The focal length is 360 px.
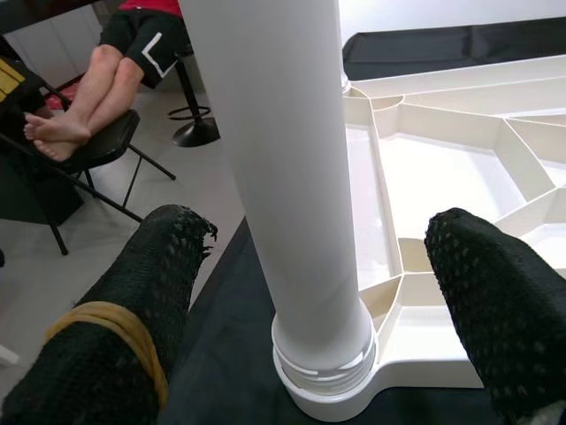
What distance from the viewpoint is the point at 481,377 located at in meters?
0.074

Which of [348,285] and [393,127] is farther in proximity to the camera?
[393,127]

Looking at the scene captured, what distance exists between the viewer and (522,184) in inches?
10.67

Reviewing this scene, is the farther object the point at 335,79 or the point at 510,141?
the point at 510,141

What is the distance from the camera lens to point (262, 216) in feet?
0.404

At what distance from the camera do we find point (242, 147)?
0.352 feet

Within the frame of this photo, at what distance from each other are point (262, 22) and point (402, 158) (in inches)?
10.75

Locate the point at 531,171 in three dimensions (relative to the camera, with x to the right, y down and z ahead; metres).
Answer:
(0.181, -0.024, 0.260)

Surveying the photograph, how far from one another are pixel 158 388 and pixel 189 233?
0.035m

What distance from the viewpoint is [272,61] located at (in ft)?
0.296

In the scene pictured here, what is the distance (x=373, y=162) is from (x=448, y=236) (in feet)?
0.795

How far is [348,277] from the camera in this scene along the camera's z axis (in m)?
0.147

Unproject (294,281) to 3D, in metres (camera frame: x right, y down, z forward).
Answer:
(0.005, 0.030, 0.139)

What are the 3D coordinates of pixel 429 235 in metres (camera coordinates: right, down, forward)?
(0.039, 0.008, 0.096)

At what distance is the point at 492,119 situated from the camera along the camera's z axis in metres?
0.311

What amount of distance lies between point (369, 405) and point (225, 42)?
0.192 m

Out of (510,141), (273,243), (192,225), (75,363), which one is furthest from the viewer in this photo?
(510,141)

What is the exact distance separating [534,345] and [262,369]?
0.629ft

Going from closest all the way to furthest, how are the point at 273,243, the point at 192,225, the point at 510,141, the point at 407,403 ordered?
1. the point at 192,225
2. the point at 273,243
3. the point at 407,403
4. the point at 510,141

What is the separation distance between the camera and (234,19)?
85 millimetres

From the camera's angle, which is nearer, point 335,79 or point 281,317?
point 335,79

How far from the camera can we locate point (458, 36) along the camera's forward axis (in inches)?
24.05

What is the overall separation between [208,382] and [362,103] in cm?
29.2
